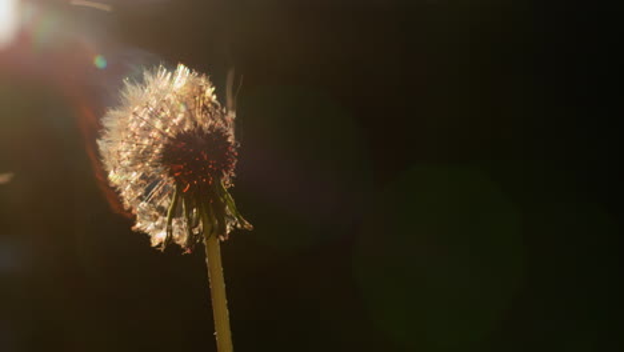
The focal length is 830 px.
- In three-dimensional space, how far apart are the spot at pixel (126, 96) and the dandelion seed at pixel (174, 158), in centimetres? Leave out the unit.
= 2.5
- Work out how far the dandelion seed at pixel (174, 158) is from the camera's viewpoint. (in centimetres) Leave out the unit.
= 17.9
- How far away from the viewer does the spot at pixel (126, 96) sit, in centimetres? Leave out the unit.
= 19.5
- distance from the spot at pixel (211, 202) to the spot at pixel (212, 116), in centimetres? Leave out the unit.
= 1.9
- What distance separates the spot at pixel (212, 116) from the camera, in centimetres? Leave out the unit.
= 18.3
